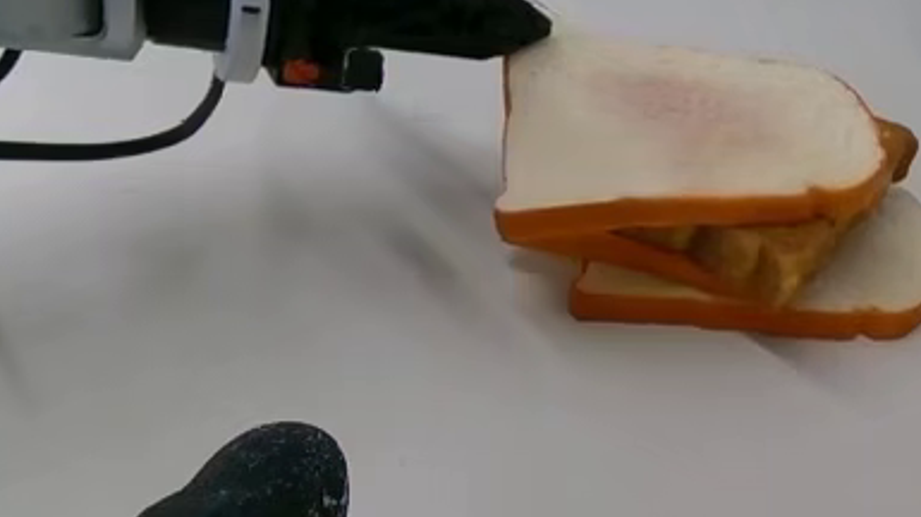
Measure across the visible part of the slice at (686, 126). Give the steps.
Physical span ≈ 13.2 cm
Edge pixels: (506, 142), (868, 111)
Span in the image = √((868 − 506)² + (142 − 111)²) = 363 px
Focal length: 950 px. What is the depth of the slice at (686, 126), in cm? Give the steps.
Distance from the camera = focal length × physical span ÷ span in the image = 950 × 13.2 ÷ 363 = 34.5 cm
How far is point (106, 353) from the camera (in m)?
0.31
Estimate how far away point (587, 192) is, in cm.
31.0
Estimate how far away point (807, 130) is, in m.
0.33
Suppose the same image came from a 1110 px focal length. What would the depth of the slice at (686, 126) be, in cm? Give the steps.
Distance from the camera = focal length × physical span ÷ span in the image = 1110 × 13.2 ÷ 363 = 40.4 cm
